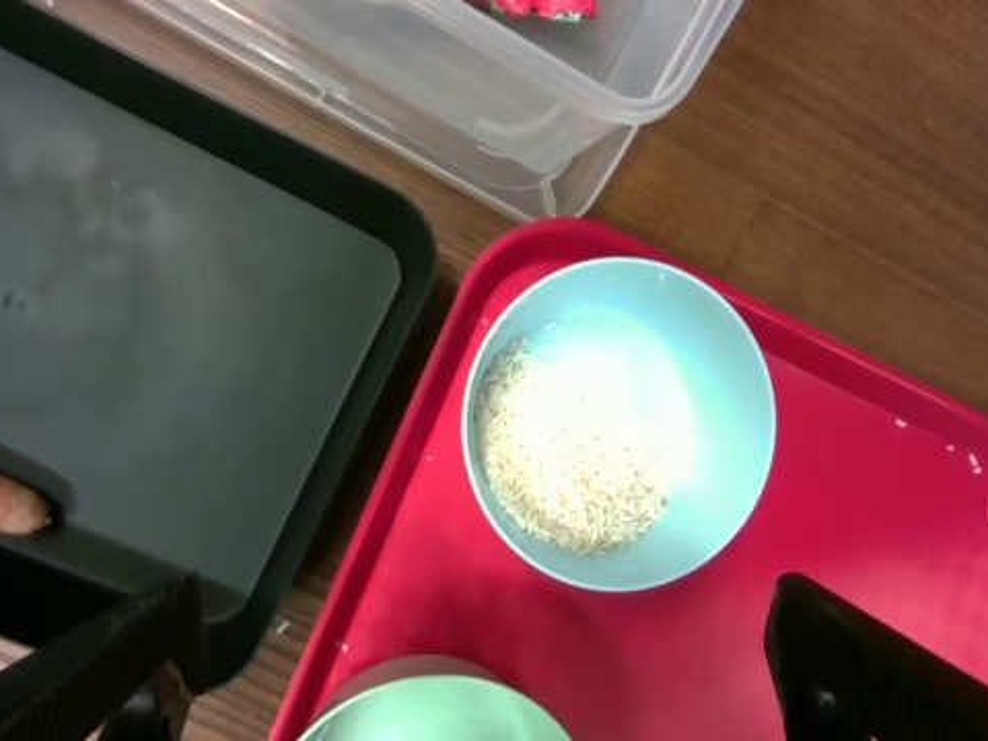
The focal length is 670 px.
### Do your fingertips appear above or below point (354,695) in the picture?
Above.

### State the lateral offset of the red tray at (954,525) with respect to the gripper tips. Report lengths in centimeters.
22.4 cm right.

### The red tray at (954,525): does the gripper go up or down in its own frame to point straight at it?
Down.

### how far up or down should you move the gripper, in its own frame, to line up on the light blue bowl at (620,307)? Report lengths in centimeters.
2.3 cm down.

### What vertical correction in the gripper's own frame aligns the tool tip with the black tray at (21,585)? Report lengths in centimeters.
9.9 cm down.

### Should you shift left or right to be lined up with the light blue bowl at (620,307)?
Right.

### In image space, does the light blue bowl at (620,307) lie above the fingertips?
Yes.

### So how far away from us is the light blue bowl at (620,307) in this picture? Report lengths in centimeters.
Roughly 27.0 cm.

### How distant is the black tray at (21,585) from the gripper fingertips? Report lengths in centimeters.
Roughly 22.0 cm.

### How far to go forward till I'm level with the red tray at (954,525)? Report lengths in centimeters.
Roughly 18.4 cm.

